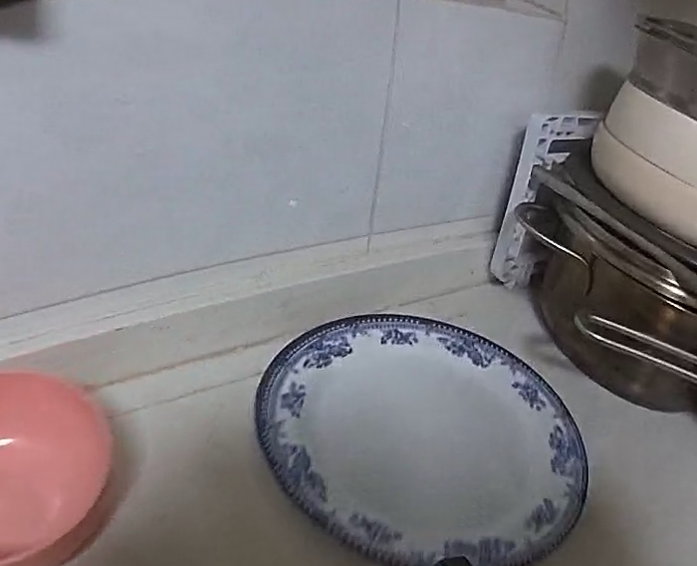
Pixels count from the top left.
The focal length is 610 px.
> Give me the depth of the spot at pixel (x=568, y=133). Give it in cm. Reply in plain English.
The photo places the spot at pixel (x=568, y=133) at a depth of 46.3 cm.
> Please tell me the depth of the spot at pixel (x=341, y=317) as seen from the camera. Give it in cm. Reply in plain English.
The distance between the lens and the spot at pixel (x=341, y=317) is 45.0 cm.
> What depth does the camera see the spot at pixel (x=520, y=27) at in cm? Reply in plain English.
From the viewpoint of this photo, the spot at pixel (x=520, y=27) is 42.5 cm away.
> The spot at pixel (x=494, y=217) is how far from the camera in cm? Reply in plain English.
The distance from the camera to the spot at pixel (x=494, y=217) comes out to 52.1 cm.
